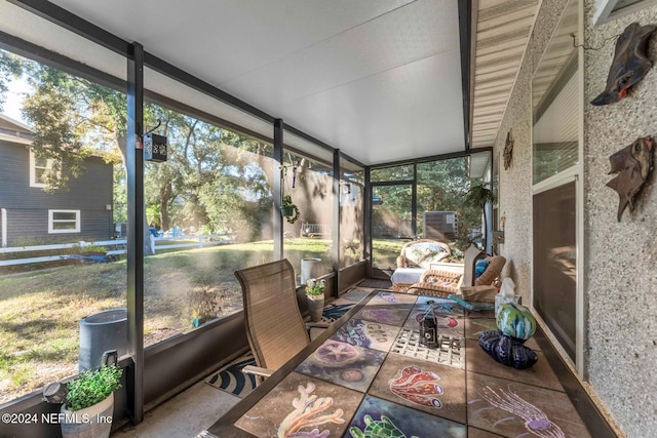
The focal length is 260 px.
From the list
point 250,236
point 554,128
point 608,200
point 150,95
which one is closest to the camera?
point 608,200

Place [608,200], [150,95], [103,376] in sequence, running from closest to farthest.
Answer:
[608,200]
[103,376]
[150,95]

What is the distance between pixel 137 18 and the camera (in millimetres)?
1542

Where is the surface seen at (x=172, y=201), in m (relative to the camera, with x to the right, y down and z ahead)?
(-1.39, -0.16, 2.30)

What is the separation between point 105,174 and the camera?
1.86m

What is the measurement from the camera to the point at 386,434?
71cm

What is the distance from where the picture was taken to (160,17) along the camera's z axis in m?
1.54

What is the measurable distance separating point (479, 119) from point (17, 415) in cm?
481

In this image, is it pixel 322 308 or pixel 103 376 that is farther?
pixel 322 308

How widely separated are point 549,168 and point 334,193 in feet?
11.4

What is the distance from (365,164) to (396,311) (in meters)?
4.35

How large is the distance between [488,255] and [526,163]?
86.0 inches

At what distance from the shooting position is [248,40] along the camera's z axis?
1.73 m

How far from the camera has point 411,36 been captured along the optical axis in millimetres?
1713

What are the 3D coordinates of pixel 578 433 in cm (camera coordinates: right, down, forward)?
(70, 60, 72)

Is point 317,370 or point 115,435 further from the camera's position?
point 115,435

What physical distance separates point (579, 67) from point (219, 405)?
2832 mm

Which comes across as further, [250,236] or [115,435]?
[250,236]

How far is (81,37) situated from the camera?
1.60 meters

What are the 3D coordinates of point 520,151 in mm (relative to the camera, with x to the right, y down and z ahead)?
(1578, -555, 2107)

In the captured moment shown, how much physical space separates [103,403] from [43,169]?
1.47 meters

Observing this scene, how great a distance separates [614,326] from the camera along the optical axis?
756mm

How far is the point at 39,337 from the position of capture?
1.56 m
